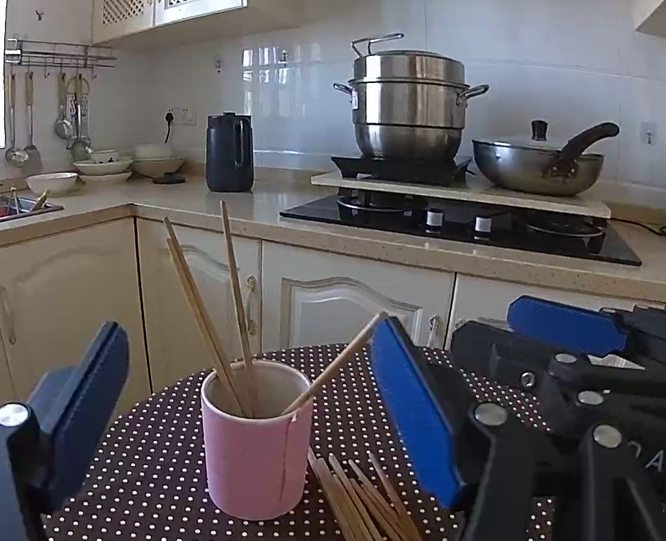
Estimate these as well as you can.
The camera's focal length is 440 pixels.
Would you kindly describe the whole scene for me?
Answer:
This is a kitchen with cream cabinets, a stone-look counter and white tiled walls, with metal cookware by a black stove and utensils hanging on the left. In the foreground, black grippers with blue pads reach over a table with a dark polka-dot covering. A pink container holding wooden sticks stands on it, with more sticks lying beside it.
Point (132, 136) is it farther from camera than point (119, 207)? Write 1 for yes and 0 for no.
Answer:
1
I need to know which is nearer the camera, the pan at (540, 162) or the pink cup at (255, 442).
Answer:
The pink cup.
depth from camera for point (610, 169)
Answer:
1.038 m.
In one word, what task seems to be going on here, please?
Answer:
Sorting
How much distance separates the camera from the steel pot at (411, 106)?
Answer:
0.896 m.
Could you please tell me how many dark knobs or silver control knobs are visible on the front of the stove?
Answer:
There are two control knobs visible on the stove.
